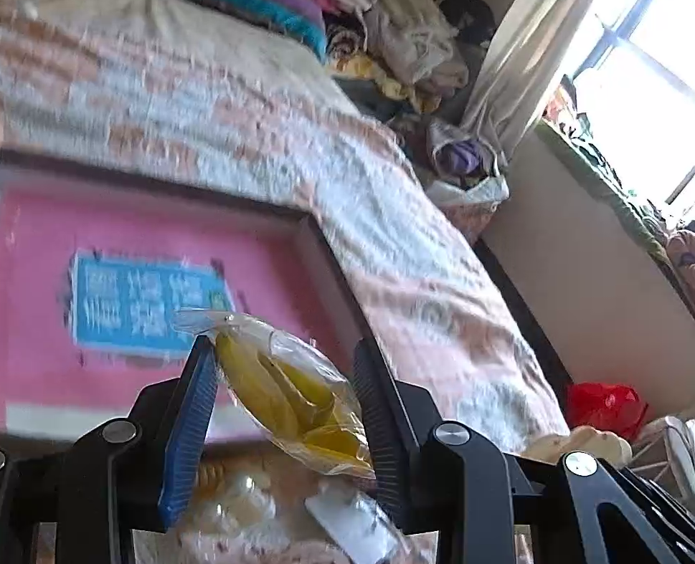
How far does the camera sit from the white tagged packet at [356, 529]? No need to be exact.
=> Around 26 cm.
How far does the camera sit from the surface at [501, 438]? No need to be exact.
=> Around 43 cm.
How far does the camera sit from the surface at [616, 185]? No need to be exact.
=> Around 159 cm.
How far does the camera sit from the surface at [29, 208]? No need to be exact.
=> Around 27 cm.
